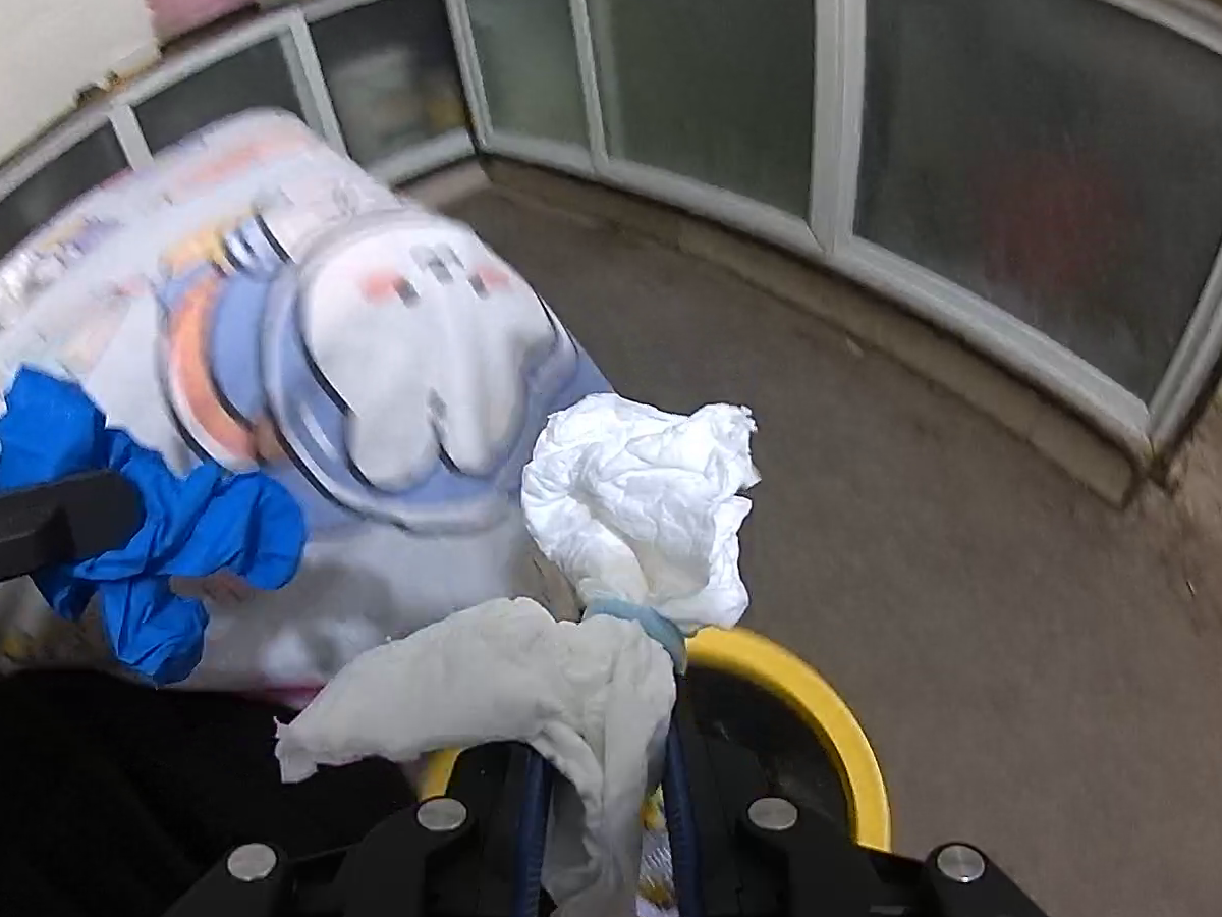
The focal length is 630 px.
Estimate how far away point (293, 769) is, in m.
0.095
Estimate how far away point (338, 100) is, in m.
1.216
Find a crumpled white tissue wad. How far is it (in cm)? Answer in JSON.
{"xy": [636, 505], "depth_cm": 13.0}
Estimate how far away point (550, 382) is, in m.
0.313
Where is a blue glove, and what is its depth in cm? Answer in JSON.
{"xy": [168, 536], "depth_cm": 11.3}
